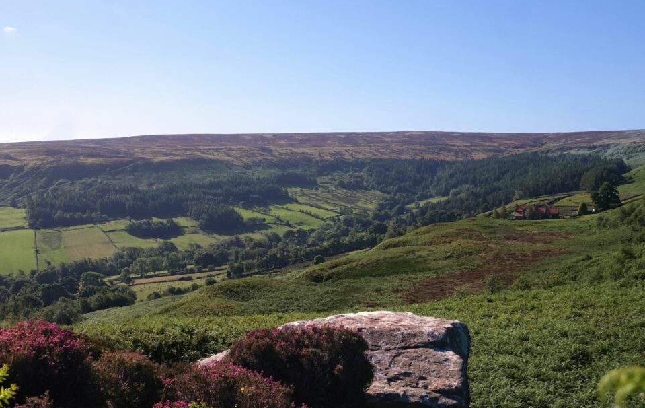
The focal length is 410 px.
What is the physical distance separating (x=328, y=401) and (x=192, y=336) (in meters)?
6.56

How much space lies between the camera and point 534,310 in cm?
2135

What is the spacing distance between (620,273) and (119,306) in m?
73.6

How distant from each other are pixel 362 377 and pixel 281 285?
129 feet

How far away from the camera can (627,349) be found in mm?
13680

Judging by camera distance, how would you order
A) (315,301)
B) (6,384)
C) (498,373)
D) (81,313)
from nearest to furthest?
(6,384)
(498,373)
(315,301)
(81,313)

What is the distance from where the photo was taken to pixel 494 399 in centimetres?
1102

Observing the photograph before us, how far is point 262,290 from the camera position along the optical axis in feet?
140

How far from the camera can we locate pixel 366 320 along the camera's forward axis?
37.6ft

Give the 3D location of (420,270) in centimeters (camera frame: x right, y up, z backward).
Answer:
(1234, -841, -5214)

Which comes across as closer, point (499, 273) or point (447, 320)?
point (447, 320)

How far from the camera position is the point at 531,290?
29226mm

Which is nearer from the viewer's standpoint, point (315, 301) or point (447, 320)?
point (447, 320)

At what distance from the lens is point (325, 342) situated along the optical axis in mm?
8132

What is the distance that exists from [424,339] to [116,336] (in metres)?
8.80

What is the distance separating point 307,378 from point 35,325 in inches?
204

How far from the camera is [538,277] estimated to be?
122ft

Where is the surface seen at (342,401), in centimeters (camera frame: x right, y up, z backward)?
(37, -370, -772)

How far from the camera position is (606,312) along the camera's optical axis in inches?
708

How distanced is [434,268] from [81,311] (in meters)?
57.1

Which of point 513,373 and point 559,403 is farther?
point 513,373

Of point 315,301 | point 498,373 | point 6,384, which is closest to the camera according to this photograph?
point 6,384

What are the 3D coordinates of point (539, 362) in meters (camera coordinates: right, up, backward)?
(6.95, -5.09, -13.22)
